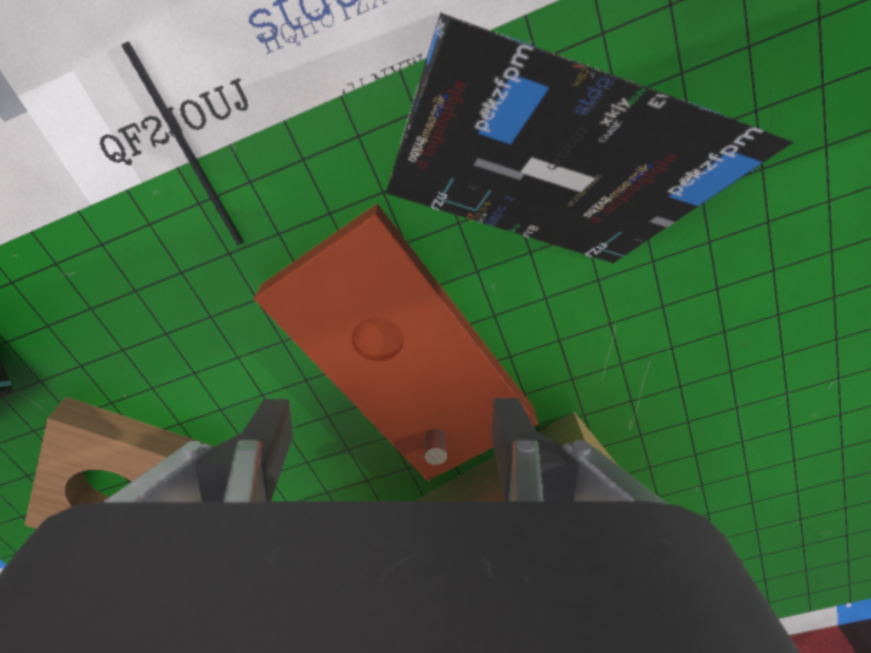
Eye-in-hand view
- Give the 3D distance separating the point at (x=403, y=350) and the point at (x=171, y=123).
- ~4.3 in
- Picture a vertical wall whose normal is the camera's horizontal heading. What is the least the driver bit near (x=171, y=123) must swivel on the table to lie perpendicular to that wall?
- ~17°
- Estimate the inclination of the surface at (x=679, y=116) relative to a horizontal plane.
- ~42°
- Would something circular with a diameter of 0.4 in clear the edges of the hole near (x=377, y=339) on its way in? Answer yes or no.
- yes
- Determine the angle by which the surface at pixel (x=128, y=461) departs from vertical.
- ~90°
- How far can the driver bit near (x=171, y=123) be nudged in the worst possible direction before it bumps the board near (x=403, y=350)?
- ~0.6 in
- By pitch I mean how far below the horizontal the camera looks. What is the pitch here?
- ~59°
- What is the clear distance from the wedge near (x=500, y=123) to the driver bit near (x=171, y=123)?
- ~2.1 in
